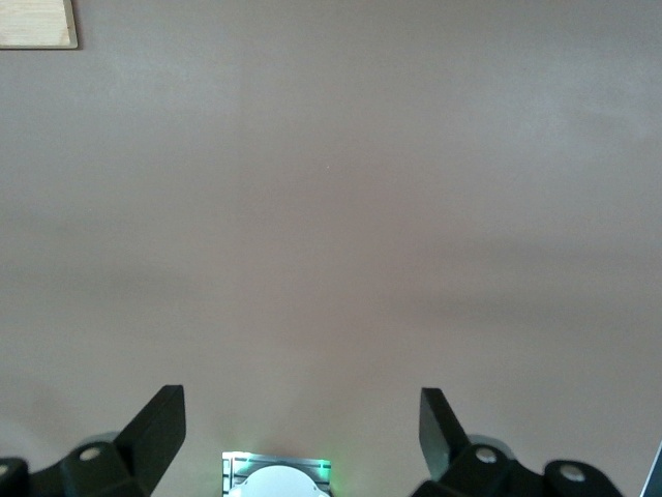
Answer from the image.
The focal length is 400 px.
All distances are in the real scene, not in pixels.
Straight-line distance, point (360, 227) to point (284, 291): 6.2 in.
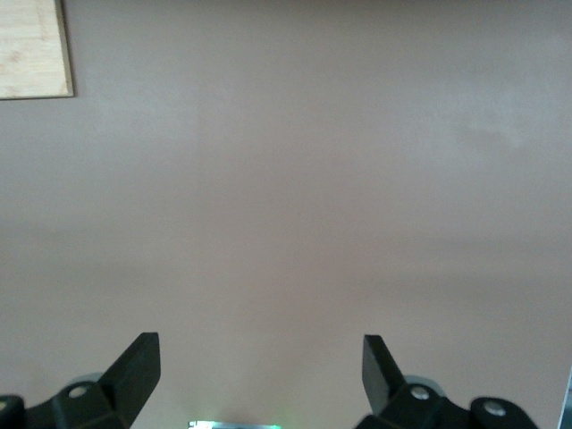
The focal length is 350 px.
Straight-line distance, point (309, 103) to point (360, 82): 3.7 in.
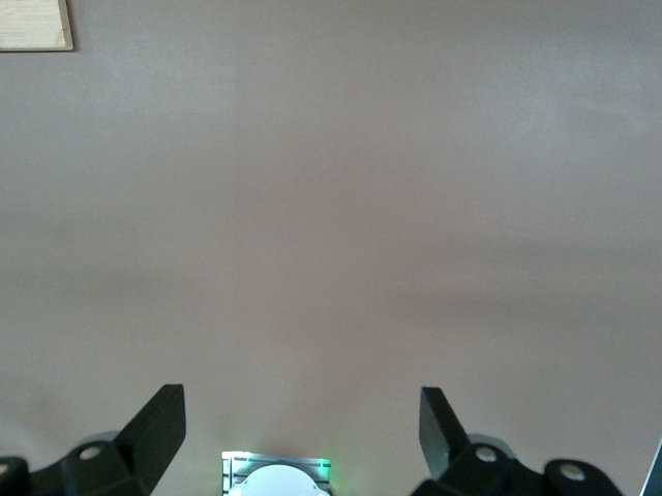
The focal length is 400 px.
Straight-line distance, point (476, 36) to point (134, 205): 21.3 in.
